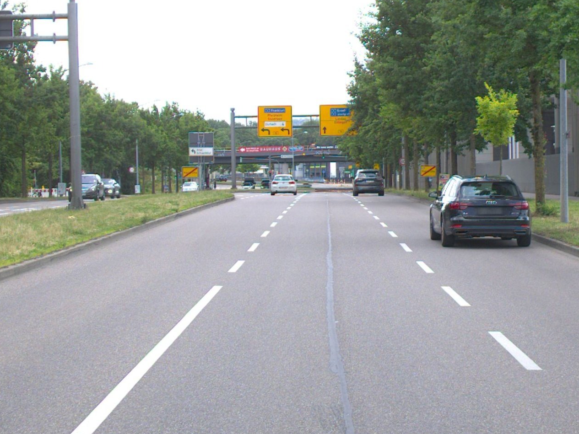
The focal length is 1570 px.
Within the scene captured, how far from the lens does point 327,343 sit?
45.8ft

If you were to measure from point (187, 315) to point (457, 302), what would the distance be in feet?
11.4

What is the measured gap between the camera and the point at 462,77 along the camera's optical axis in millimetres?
63255

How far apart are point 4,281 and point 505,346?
921cm

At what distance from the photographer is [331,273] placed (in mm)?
23131

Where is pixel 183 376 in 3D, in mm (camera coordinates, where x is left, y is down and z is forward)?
(776, 1163, 11587)

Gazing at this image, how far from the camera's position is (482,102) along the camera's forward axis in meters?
63.0

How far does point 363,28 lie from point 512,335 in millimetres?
59222

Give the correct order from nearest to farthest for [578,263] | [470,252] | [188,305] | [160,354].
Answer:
[160,354]
[188,305]
[578,263]
[470,252]

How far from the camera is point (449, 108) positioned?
70.6m

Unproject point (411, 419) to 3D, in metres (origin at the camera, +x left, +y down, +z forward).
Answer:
(-0.75, 1.24, 9.61)

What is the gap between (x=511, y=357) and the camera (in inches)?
509

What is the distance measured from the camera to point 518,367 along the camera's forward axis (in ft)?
40.1

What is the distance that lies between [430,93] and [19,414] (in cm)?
6271

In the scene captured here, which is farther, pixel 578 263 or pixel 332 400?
pixel 578 263

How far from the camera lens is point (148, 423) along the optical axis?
940 cm

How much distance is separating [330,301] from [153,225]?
19.8 metres

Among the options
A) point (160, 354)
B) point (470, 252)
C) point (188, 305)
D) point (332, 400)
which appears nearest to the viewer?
point (332, 400)

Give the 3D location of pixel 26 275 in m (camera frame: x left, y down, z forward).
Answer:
(3.70, 0.82, 22.18)

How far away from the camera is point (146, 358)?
12627 millimetres

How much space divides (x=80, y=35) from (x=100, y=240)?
71.2 ft
